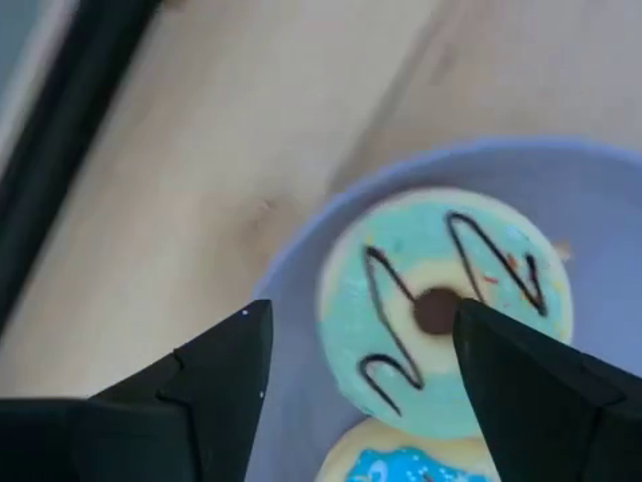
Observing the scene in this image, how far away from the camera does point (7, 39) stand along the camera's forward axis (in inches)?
6.82

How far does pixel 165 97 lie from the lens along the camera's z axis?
0.173 metres

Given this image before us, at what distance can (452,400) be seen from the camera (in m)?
0.133

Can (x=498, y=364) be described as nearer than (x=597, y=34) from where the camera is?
Yes

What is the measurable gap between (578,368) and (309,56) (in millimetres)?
137

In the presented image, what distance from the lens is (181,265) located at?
181 millimetres

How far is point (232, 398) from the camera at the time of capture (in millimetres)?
75

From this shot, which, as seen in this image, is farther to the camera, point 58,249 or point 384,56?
point 58,249

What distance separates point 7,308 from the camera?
0.192m

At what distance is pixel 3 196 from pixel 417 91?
16.8 cm

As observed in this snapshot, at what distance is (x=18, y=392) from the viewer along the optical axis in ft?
0.662

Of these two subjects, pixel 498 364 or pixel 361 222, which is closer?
pixel 498 364

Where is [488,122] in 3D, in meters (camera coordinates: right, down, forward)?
(0.060, -0.042, 0.154)

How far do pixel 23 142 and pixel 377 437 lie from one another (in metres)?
0.174

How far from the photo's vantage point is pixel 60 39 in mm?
164

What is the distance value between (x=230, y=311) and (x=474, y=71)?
0.130 m

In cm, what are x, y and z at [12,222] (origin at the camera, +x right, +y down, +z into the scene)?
(-12.5, -0.7, 17.7)
